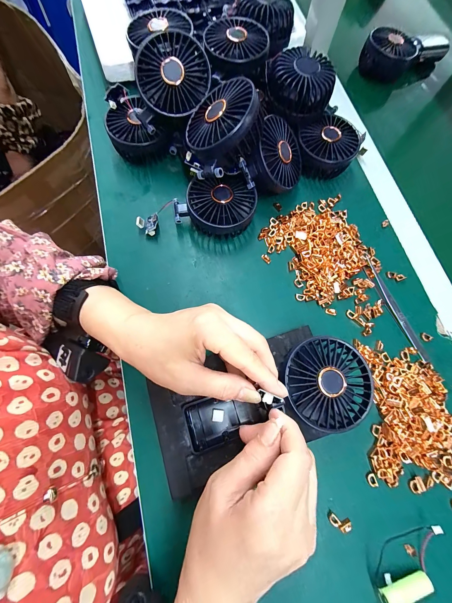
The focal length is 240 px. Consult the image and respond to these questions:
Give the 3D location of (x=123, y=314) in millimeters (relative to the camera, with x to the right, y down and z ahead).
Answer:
(-91, 12, 215)

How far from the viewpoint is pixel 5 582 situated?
0.147 m

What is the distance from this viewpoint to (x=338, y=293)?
309mm

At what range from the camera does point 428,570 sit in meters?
0.233

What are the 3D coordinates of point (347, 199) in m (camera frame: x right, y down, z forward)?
(0.185, -0.155, 0.365)

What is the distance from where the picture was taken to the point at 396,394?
27.4cm

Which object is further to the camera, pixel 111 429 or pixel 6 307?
pixel 111 429

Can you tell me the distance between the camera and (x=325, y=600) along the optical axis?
0.228 metres

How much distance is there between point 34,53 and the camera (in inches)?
29.91

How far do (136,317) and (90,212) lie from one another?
0.512 meters

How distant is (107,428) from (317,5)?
2.463 ft

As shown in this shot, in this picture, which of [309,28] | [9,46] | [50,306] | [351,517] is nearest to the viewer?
[50,306]

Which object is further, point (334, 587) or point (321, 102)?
point (321, 102)

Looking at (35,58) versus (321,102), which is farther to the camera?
(35,58)

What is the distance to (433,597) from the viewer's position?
8.88 inches

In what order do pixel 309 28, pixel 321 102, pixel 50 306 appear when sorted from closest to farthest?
pixel 50 306
pixel 321 102
pixel 309 28

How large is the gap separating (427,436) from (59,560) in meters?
0.355

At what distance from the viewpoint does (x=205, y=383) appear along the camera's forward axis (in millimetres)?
183

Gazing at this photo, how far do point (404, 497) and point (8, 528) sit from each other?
350mm

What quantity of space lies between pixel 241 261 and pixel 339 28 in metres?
1.949

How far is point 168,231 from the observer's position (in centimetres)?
32.6

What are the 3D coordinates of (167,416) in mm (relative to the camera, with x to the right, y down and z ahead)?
(-59, 116, 242)

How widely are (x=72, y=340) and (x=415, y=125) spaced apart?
1144 mm
